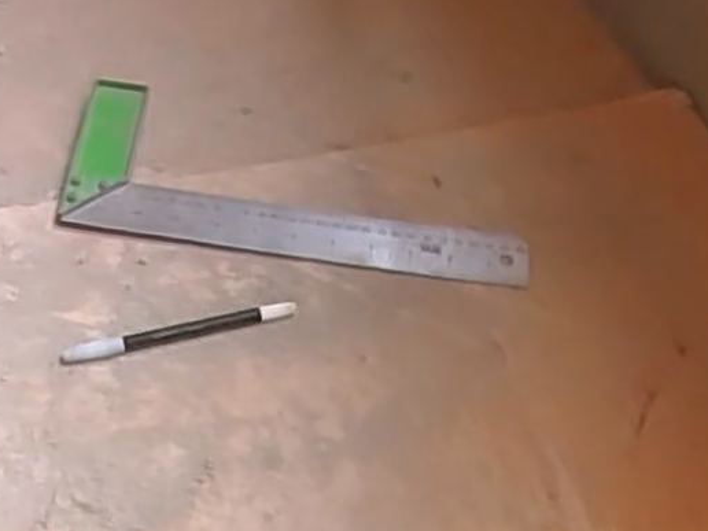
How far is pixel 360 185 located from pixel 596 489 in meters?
0.24

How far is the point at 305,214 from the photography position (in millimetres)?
637

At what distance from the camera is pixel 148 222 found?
0.61 metres

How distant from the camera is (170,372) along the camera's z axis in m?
0.56

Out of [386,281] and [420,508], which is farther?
[386,281]

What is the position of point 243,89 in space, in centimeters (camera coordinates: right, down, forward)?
(-8.3, -12.8, 71.0)

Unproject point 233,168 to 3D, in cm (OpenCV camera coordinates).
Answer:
(-8.3, -6.6, 65.5)

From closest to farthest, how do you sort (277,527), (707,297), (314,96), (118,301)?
(277,527), (118,301), (707,297), (314,96)

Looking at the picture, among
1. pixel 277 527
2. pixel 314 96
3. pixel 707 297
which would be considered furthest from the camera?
pixel 314 96

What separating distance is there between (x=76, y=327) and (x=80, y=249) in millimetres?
58

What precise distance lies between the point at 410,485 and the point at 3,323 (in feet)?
0.85

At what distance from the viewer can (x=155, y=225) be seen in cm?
61.3

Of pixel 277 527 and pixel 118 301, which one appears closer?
pixel 277 527

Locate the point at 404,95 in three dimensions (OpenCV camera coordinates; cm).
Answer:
(3.3, -12.3, 72.7)

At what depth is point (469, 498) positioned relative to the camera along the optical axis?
1.780ft

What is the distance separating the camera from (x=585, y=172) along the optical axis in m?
0.69

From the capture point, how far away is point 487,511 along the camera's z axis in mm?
541

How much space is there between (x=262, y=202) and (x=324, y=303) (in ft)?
0.28

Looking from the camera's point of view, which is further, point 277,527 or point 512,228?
point 512,228

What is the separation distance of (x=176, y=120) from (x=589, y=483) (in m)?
0.36

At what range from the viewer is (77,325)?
567mm

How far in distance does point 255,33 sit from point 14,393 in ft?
1.19

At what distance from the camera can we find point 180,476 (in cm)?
52.3
